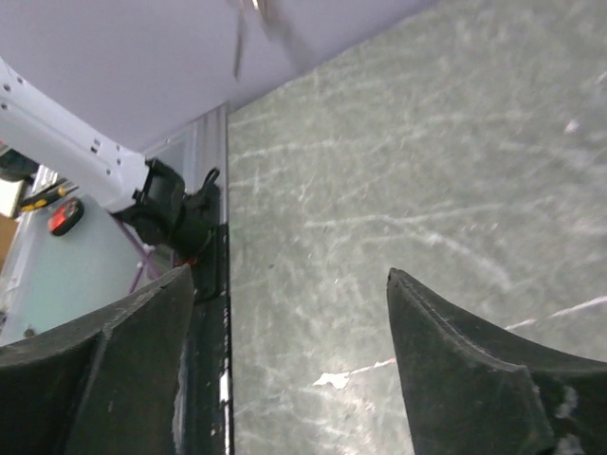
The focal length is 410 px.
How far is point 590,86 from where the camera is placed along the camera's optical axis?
439mm

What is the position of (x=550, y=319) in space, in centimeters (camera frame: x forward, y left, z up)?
(35.0, -21.2, -7.9)

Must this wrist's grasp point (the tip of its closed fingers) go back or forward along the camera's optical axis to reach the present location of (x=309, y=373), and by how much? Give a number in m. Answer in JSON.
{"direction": "forward", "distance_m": 0.282}

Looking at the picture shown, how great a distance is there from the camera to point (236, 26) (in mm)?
653

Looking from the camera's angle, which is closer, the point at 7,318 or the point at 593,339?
the point at 593,339

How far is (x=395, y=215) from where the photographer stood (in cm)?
47.5

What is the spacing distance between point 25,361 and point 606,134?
0.499 m

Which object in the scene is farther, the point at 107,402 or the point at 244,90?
the point at 244,90

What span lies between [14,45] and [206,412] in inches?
24.56

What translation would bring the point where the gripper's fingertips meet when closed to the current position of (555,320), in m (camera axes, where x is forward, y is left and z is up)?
(0.199, -0.220, -0.062)

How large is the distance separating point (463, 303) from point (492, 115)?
0.234 m

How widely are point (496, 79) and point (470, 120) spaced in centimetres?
6.7

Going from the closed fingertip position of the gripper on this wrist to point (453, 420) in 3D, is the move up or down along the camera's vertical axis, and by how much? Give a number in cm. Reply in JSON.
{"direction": "down", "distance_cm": 2.1}

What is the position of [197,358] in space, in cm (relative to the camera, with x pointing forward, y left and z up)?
(50.9, 13.1, -16.2)

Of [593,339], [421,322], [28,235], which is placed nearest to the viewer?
[421,322]

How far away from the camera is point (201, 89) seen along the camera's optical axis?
29.17 inches

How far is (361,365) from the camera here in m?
0.409

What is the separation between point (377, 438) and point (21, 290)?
2.454ft

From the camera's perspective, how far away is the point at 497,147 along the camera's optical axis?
456 millimetres

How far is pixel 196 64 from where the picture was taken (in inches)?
27.56

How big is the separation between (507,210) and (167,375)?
0.389 meters

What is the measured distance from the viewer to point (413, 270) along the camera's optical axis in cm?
43.3

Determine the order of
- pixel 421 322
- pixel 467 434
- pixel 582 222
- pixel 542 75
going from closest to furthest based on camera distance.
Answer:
pixel 467 434, pixel 421 322, pixel 582 222, pixel 542 75

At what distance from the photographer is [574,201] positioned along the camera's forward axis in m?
0.388

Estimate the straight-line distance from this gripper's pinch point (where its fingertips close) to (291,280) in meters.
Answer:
0.356

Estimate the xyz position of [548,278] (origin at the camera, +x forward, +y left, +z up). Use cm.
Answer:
(36.7, -22.0, -4.6)

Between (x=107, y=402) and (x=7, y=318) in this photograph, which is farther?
(x=7, y=318)
